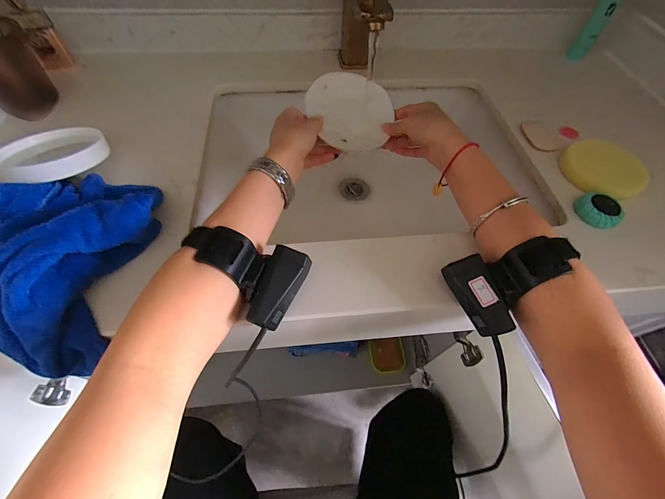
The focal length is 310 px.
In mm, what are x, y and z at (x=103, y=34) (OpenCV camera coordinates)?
(-358, -335, 479)

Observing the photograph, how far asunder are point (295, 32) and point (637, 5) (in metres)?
0.583

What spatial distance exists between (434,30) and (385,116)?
0.783 ft

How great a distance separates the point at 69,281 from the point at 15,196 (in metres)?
0.112

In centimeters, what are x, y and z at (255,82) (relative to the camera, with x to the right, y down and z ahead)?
(-12.9, -28.0, 51.5)

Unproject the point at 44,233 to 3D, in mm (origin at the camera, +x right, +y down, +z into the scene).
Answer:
(-237, -13, 253)

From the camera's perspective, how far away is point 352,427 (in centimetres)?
97.5

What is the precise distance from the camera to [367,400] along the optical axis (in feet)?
3.254

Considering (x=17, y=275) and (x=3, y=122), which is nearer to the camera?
(x=17, y=275)

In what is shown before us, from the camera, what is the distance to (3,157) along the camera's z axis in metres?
0.324

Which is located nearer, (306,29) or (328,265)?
(328,265)

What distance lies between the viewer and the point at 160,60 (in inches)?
19.53

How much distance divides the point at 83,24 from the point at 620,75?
0.869 metres

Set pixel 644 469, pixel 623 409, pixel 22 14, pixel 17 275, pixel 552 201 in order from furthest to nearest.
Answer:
pixel 22 14, pixel 552 201, pixel 17 275, pixel 623 409, pixel 644 469

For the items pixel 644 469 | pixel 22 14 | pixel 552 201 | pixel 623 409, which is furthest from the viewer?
pixel 22 14

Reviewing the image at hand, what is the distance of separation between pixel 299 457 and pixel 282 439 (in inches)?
2.82

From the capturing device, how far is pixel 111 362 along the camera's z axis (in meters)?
0.197

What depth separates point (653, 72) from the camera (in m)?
0.489

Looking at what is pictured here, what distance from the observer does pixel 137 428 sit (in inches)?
6.92

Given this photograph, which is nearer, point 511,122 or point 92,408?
point 92,408

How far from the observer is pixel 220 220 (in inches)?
10.27

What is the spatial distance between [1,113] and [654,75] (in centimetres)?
95.7

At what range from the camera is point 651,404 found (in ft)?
0.613
